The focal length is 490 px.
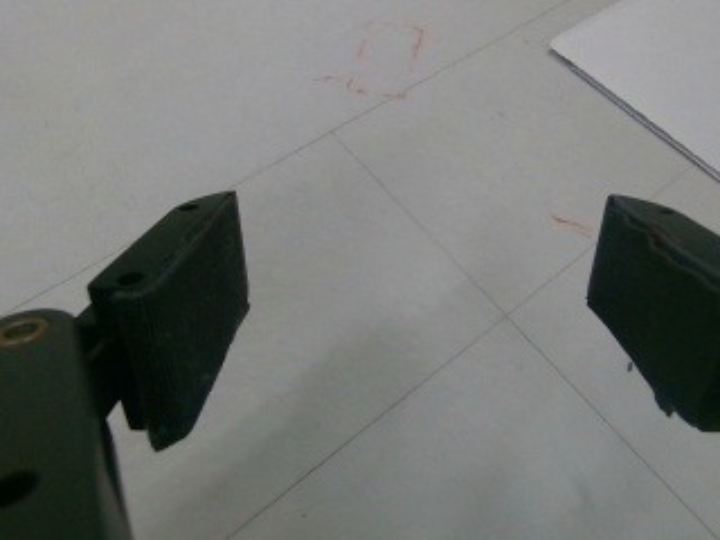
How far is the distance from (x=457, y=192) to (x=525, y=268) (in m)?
0.035

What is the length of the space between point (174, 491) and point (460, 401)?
7.8cm

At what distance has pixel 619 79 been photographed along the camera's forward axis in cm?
18.6

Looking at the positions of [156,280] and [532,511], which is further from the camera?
[532,511]

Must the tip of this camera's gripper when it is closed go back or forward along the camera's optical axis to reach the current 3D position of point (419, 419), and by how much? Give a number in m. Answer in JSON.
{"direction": "forward", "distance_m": 0.025}

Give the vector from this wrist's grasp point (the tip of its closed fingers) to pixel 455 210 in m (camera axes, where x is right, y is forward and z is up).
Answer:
(0.022, 0.056, 0.016)

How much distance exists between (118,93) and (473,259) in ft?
0.490

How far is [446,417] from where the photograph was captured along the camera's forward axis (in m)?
0.132

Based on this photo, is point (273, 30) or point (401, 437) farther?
point (273, 30)

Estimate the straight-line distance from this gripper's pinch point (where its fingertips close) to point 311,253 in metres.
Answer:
0.057

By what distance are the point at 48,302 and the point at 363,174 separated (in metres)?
0.106

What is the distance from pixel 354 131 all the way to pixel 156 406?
12.8cm

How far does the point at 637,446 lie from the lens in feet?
0.415

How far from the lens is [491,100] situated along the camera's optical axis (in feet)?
0.608

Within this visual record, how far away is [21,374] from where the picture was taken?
0.064m

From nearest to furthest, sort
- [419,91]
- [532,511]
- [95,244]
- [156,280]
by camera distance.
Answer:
[156,280] → [532,511] → [95,244] → [419,91]

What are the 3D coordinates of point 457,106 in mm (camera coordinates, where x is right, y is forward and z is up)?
(38, 184, 62)

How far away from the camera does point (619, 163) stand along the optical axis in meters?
0.170

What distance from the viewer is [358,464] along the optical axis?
12.8cm

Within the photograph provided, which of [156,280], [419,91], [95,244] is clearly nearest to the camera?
[156,280]

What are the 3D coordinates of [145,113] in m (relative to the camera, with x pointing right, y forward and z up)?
(-0.080, 0.187, 0.059)

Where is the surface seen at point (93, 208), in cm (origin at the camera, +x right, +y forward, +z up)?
(-8.9, 16.8, 2.1)

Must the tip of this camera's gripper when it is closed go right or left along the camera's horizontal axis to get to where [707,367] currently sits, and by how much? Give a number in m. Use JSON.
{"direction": "right", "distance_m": 0.043}

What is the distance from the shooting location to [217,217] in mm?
96

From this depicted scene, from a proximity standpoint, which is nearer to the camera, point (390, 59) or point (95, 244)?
point (95, 244)

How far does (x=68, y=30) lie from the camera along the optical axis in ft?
0.689

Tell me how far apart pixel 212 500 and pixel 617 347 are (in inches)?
4.69
